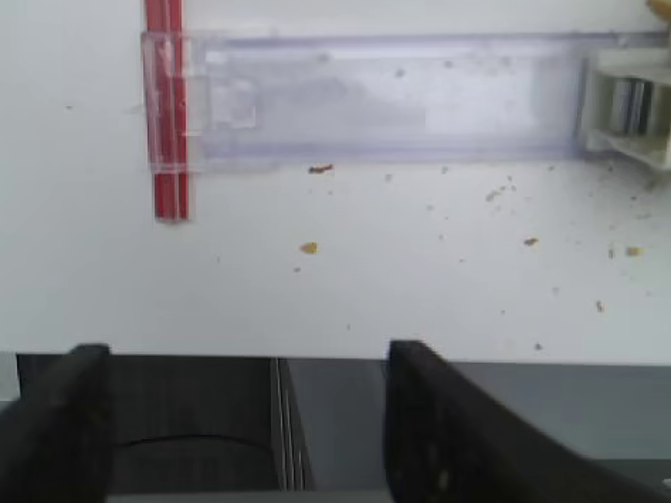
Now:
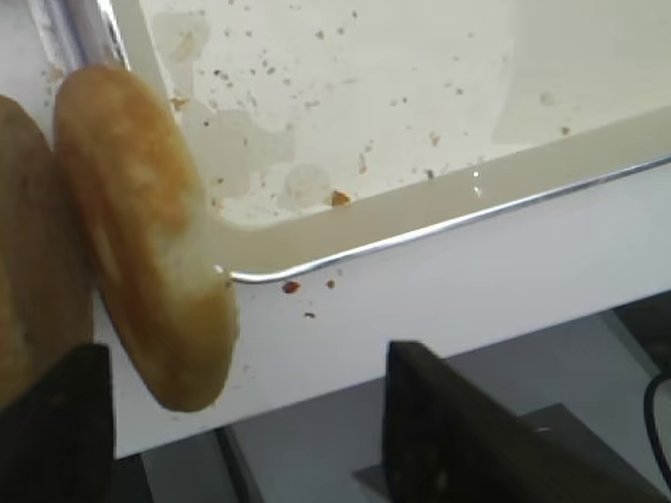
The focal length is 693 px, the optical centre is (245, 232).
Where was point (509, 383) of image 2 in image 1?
out of view
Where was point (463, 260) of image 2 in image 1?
out of view
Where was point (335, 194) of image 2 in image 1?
out of view
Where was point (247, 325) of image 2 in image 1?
out of view
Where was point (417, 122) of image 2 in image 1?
out of view
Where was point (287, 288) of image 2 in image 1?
out of view
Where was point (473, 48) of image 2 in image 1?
out of view
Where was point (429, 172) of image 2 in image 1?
out of view
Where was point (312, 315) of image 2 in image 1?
out of view
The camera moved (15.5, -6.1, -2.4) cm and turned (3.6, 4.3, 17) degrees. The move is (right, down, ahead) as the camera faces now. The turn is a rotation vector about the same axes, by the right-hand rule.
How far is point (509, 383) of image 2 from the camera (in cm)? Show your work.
Match in image 1: out of view, so can't triangulate
Depth ≈ 49.3 cm
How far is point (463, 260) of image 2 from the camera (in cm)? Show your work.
Match in image 1: out of view, so can't triangulate
Depth ≈ 25.5 cm
